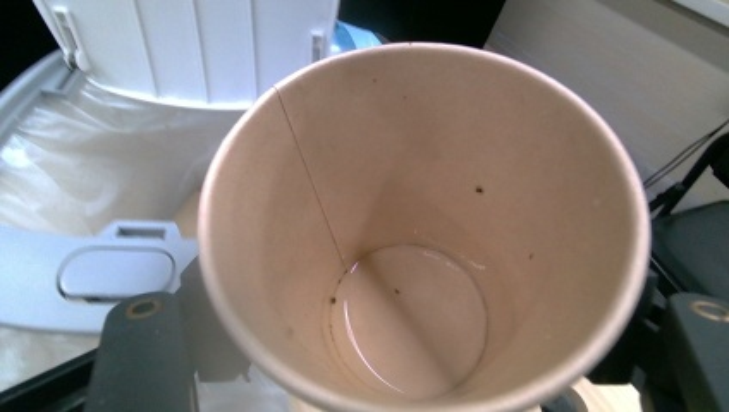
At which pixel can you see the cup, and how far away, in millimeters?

(411,213), 163 mm

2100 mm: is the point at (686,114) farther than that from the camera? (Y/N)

N.

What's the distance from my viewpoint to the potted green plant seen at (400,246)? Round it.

Not found.

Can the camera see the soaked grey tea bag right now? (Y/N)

N.

